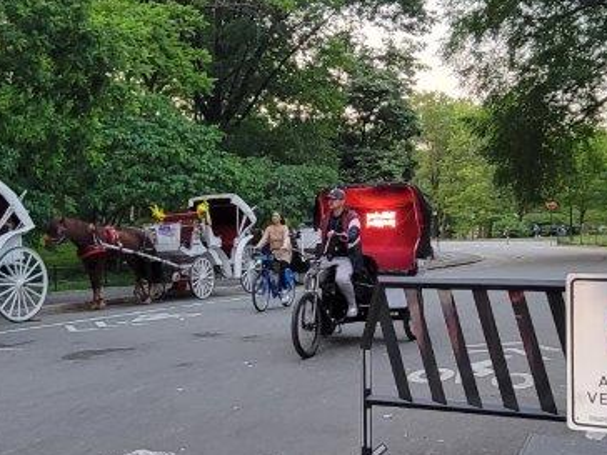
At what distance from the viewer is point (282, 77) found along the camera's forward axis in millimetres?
36799

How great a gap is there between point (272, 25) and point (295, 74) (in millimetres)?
2969

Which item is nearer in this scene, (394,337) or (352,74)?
(394,337)

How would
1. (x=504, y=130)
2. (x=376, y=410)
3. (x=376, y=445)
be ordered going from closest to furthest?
1. (x=376, y=445)
2. (x=376, y=410)
3. (x=504, y=130)

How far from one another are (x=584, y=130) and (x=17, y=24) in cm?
3829

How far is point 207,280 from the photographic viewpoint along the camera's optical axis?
65.4 feet

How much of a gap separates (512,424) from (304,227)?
74.7ft

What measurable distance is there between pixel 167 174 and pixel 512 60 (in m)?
24.8

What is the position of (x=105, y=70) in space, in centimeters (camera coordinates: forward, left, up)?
(1474, 359, 285)

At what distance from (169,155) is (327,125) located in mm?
15607

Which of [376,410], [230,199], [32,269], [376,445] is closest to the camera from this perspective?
[376,445]

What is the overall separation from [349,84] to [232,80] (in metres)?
7.26

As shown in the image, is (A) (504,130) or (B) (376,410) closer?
(B) (376,410)

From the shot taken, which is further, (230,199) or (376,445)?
(230,199)

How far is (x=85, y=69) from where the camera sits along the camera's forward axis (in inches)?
567

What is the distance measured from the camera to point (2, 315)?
47.7 feet

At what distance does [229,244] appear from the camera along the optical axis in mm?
23494

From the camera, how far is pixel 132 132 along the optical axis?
24.6 metres

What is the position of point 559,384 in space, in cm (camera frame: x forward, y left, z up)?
(831, -247, -153)

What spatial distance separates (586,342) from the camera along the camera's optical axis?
4.59 metres

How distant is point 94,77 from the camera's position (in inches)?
581

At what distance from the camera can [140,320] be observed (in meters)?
14.5

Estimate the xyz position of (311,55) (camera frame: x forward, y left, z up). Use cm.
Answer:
(3647, -26, 754)
